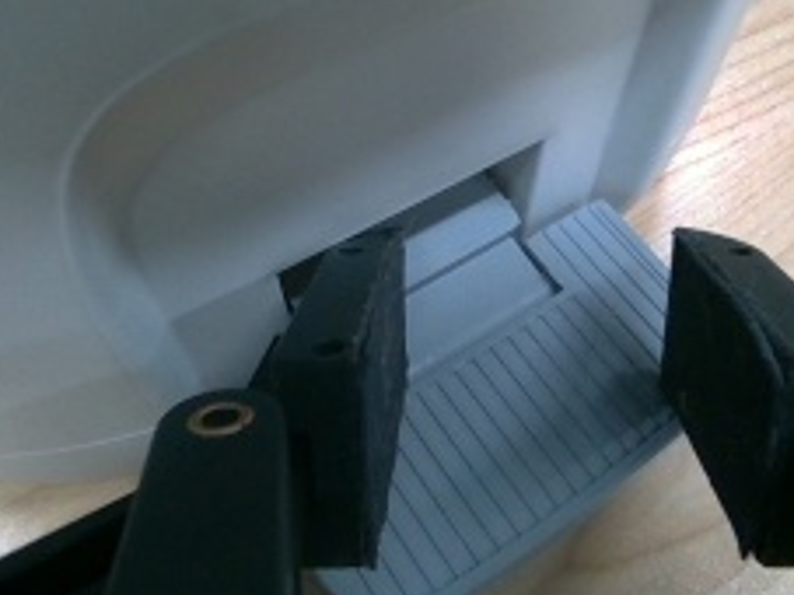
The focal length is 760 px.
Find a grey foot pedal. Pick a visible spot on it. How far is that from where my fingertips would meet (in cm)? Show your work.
Where the fingertips would meet: pixel (530, 303), depth ≈ 11.4 cm
Grey foot pedal: pixel (540, 418), depth ≈ 9.5 cm
Ahead = object depth − fingertip depth = 9.5 − 11.4 = -1.9 cm
Right of the fingertips ≈ 0.0 cm
Down from the fingertips ≈ 1.3 cm
Distance = √(ahead² + right² + down²) = √((-1.9)² + 0.0² + 1.3²) = 2.3 cm
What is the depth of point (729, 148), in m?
0.150
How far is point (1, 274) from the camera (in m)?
0.062
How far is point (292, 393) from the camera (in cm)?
6.8
